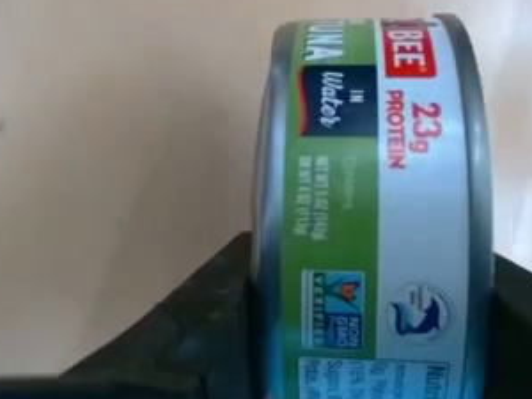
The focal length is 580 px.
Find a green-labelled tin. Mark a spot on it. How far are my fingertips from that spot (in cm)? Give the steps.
Where the fingertips would meet: at (338, 263), depth ≈ 10.9 cm
Green-labelled tin: at (375, 231), depth ≈ 7.9 cm
Ahead = object depth − fingertip depth = 7.9 − 10.9 = -3.0 cm
Right of the fingertips ≈ 0.2 cm
Down from the fingertips ≈ -0.9 cm
Distance = √(ahead² + right² + down²) = √((-3.0)² + 0.2² + (-0.9)²) = 3.1 cm
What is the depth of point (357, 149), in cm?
8.1
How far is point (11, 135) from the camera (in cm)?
11.7
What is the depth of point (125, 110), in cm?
13.4
